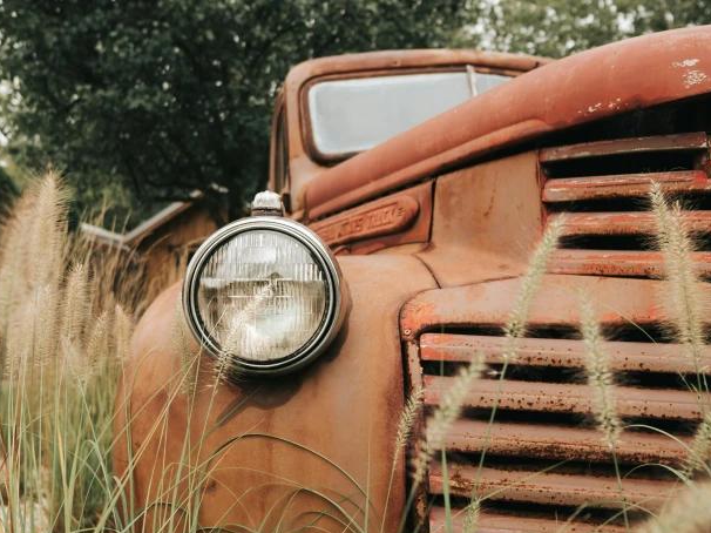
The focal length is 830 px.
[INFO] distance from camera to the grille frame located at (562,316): 103.8 cm
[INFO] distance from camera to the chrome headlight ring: 104.0 cm
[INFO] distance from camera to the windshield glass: 209.2 cm
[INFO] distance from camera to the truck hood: 113.4 cm
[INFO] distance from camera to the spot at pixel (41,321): 111.6 cm
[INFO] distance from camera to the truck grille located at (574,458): 98.3 cm
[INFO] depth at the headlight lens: 101.8 cm
